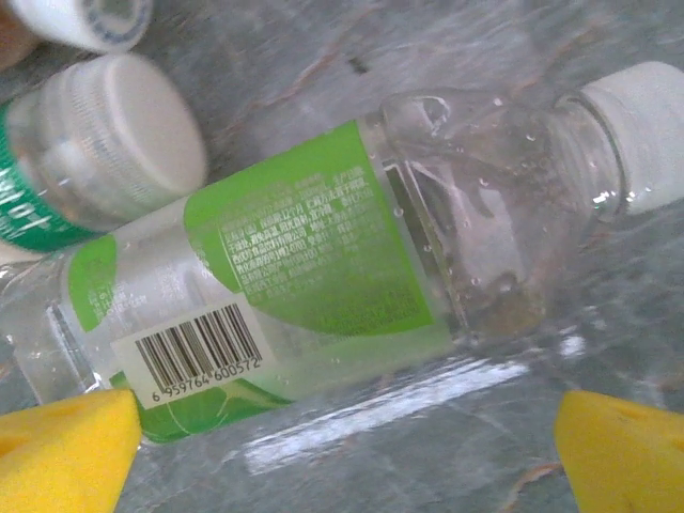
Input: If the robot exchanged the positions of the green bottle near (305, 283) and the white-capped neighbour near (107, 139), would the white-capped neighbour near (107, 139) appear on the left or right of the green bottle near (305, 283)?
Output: right
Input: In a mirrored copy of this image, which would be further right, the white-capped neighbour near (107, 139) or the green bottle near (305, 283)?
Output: the white-capped neighbour
